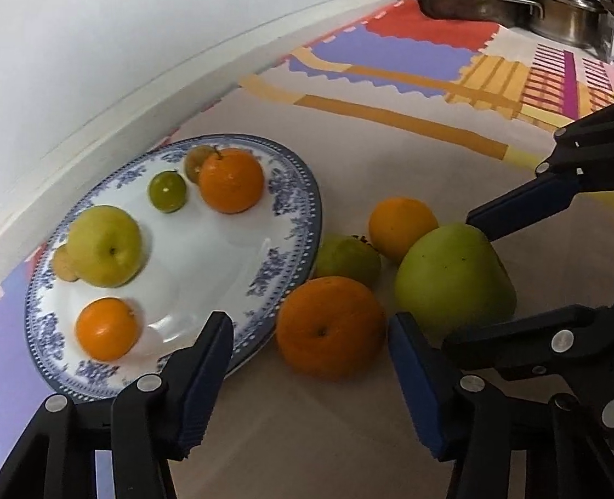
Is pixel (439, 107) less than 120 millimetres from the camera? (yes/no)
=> No.
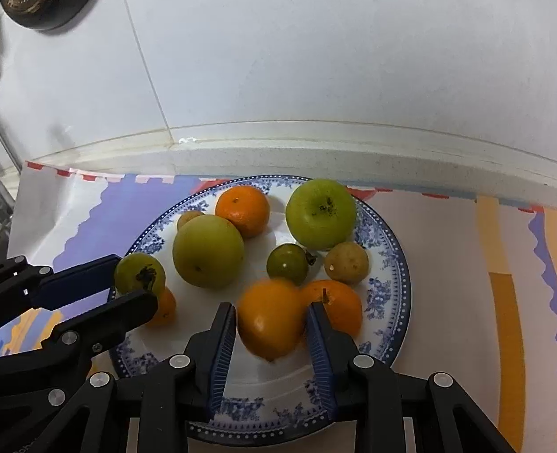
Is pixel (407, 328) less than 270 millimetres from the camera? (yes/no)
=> Yes.
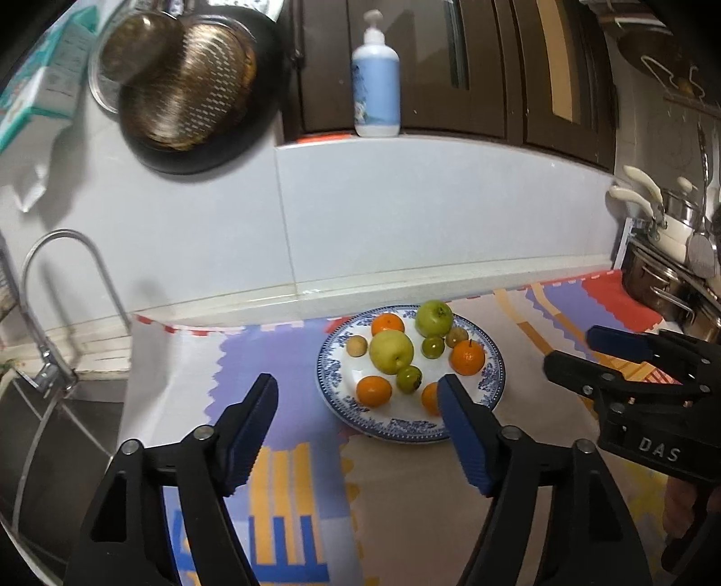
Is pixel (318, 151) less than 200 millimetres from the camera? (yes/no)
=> No.
